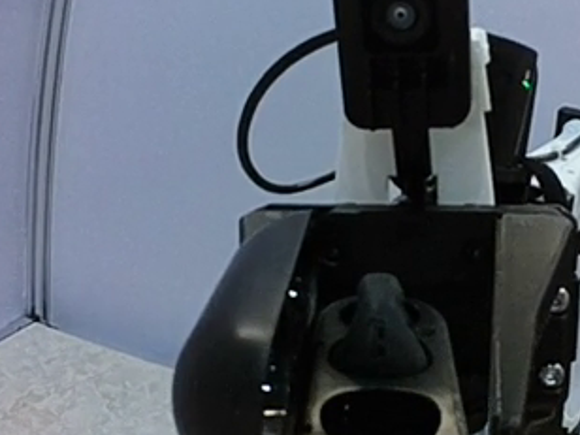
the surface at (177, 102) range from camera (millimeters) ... 905
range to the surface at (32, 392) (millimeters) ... 788
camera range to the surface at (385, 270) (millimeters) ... 178
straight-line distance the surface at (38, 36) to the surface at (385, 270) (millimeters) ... 889
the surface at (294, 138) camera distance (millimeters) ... 863
